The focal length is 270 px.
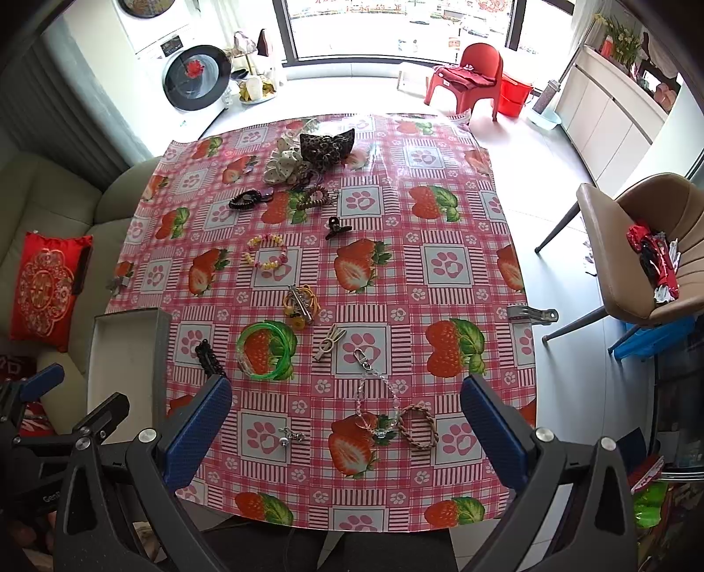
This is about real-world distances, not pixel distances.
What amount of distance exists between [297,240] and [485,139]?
4.942 feet

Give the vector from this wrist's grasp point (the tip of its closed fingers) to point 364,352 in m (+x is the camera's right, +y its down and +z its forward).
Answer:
(0.024, 0.030, 0.210)

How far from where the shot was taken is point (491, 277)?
362 millimetres

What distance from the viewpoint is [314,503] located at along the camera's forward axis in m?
0.272

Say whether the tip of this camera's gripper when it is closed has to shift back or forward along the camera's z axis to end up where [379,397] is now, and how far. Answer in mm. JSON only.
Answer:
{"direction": "forward", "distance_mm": 189}

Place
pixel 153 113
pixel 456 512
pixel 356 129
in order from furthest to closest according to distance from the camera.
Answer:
pixel 153 113
pixel 356 129
pixel 456 512

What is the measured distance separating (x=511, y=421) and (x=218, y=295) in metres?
0.406

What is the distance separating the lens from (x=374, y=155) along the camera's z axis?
1.534ft

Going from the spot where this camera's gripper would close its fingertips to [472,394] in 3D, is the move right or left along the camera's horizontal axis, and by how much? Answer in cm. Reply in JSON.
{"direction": "right", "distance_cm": 5.0}

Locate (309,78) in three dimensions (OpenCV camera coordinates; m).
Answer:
(-0.292, -1.857, 1.699)

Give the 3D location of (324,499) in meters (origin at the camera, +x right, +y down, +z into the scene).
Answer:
(-0.026, 0.250, 0.274)

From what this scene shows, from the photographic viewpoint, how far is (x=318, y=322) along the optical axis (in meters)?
0.360

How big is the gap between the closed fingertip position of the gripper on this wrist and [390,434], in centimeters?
22.0

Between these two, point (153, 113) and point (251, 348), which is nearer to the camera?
point (251, 348)

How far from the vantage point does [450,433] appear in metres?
0.292

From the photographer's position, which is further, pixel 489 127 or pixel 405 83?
pixel 405 83

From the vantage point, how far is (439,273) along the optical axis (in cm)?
36.9

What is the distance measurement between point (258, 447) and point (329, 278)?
0.254m

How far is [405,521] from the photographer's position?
253 millimetres

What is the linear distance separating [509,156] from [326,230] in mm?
1431

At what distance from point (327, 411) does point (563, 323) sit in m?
1.046

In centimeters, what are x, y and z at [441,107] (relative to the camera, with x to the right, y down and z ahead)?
(63.9, -128.2, 137.9)

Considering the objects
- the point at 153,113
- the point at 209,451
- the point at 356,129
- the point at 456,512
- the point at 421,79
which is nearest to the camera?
the point at 456,512

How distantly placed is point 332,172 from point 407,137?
18.9cm

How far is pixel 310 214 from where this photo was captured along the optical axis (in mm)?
427

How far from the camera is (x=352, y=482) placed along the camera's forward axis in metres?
0.281
